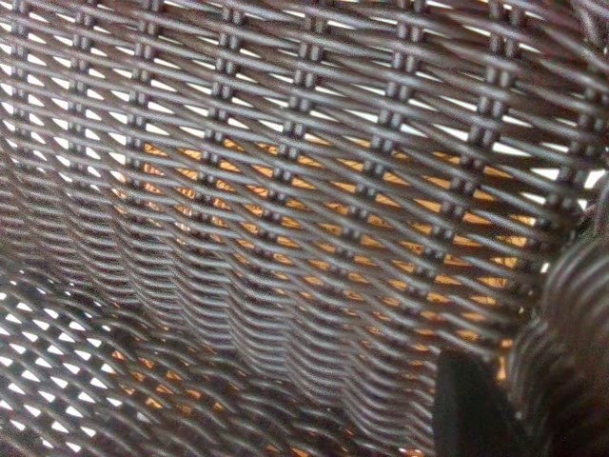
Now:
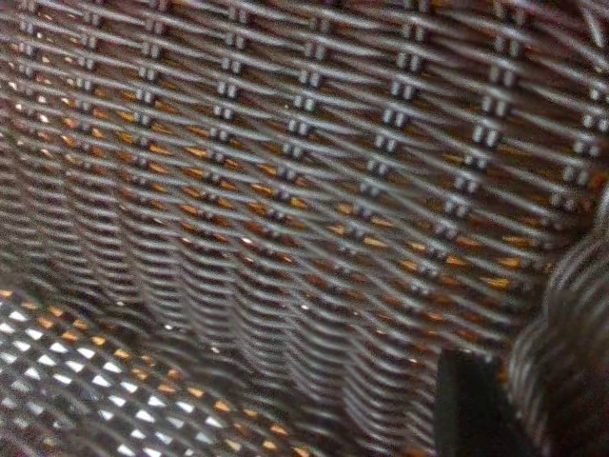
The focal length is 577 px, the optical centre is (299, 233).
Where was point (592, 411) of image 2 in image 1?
on the gripper
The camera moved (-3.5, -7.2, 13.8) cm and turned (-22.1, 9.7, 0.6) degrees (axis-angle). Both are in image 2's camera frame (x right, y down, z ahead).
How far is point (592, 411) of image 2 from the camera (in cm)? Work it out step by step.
Same point in image 1: it moves with the camera, so can't triangulate
Depth: about 11.9 cm
